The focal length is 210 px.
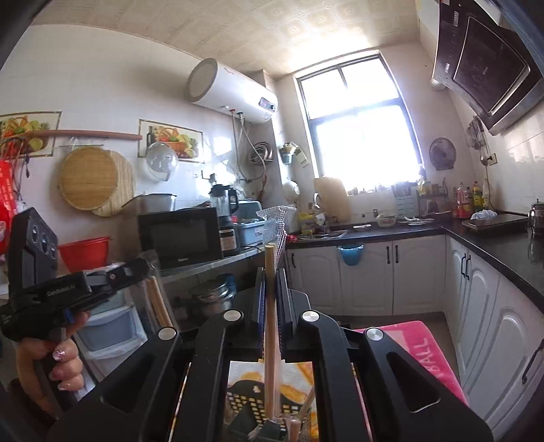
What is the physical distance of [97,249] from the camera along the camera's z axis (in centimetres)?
63.8

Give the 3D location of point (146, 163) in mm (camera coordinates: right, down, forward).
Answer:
(-808, -396, 1158)

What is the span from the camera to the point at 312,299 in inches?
64.45

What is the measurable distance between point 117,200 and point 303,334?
4.155ft

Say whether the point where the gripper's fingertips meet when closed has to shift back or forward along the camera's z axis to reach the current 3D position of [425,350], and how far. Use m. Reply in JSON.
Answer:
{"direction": "forward", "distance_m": 0.226}

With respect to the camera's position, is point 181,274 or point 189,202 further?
point 189,202

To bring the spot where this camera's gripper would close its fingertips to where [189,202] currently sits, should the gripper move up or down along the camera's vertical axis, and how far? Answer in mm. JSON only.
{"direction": "up", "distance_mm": 193}

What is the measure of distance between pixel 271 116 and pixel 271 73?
765 millimetres

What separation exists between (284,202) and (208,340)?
195.8 centimetres

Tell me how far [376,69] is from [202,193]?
7.641 ft

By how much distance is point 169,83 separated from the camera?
50.73 inches

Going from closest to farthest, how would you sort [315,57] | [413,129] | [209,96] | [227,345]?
[227,345], [209,96], [413,129], [315,57]

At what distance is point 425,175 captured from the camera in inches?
58.43

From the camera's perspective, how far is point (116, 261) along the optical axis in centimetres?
92.4

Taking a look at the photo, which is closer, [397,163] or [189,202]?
[189,202]

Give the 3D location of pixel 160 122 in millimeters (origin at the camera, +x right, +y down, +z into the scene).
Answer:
(-797, -742, 1247)

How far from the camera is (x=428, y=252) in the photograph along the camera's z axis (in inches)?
43.63

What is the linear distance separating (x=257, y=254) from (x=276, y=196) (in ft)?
1.93

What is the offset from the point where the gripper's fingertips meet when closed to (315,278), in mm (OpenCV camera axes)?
(358, 401, 1474)

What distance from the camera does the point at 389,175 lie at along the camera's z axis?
176.4 centimetres

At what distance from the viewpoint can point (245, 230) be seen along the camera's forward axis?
142.7 cm

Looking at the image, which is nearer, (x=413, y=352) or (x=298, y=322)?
(x=298, y=322)

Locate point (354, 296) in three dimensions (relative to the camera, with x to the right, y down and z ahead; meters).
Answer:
(0.647, 0.554, 1.435)

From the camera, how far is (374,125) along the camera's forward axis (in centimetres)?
180.1

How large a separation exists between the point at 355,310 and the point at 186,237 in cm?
133.7

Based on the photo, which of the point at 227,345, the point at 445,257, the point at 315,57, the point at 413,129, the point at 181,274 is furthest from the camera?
the point at 315,57

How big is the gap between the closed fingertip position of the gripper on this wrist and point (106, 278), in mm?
144
